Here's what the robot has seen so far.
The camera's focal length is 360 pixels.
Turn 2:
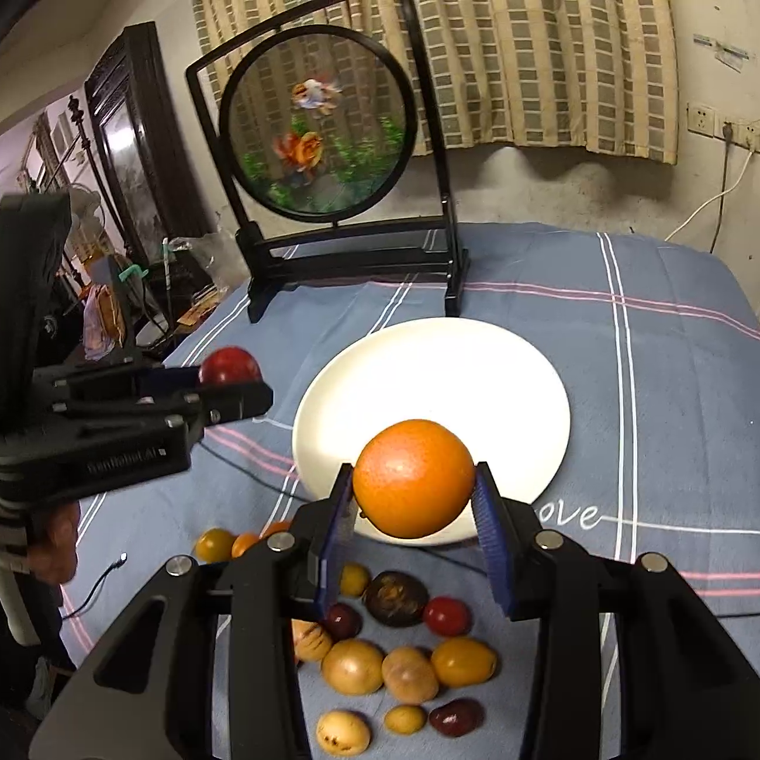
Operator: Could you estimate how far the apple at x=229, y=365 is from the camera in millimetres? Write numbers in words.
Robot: One hundred sixty-four millimetres
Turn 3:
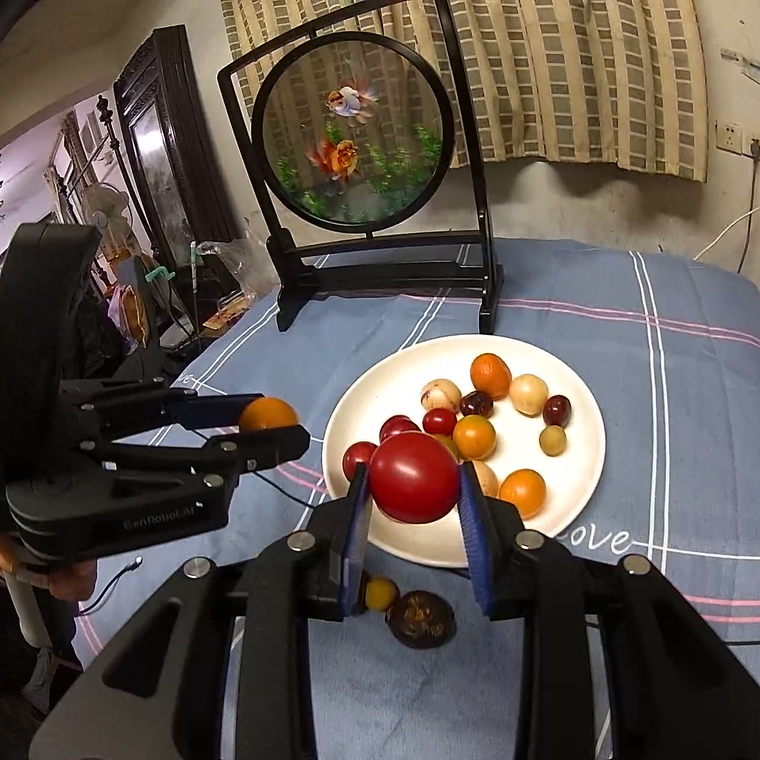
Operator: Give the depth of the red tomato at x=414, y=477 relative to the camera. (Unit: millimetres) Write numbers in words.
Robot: One hundred six millimetres
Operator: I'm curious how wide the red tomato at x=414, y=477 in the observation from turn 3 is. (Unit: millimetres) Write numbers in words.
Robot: Twenty-eight millimetres
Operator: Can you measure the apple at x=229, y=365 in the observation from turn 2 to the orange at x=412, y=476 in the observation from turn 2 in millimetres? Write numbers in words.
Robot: One hundred twenty-one millimetres
